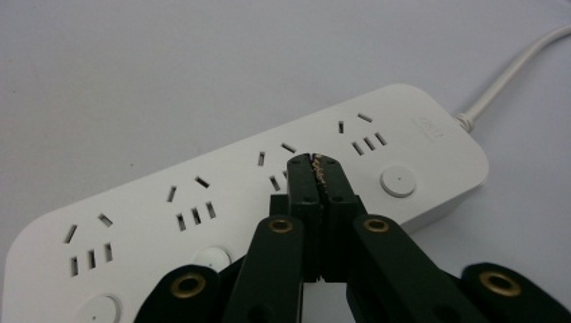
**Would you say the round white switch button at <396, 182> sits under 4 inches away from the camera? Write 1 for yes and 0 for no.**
0

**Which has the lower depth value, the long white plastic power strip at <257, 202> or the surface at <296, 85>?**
The long white plastic power strip at <257, 202>

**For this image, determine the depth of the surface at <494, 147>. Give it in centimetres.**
16.6 centimetres

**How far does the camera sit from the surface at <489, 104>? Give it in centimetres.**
16.5 centimetres

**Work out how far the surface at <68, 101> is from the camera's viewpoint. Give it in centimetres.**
19.2 centimetres

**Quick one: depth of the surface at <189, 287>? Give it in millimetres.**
60 millimetres

